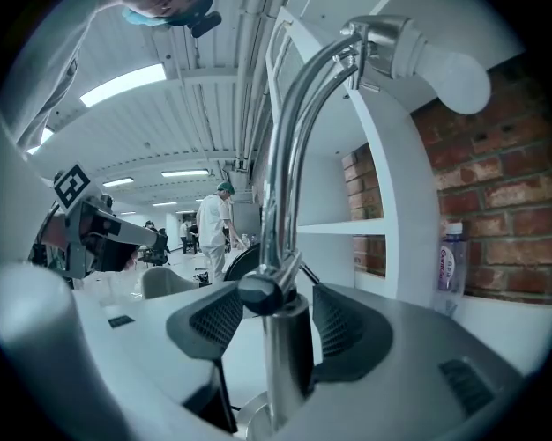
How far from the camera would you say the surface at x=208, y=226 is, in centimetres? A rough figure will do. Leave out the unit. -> 154
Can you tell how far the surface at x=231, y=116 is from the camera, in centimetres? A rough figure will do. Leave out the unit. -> 186
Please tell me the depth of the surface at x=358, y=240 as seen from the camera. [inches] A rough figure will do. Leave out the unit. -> 19
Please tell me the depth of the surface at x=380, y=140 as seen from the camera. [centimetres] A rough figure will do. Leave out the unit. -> 11
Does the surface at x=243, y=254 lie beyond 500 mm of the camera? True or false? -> False.
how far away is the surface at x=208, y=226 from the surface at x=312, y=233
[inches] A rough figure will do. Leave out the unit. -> 59
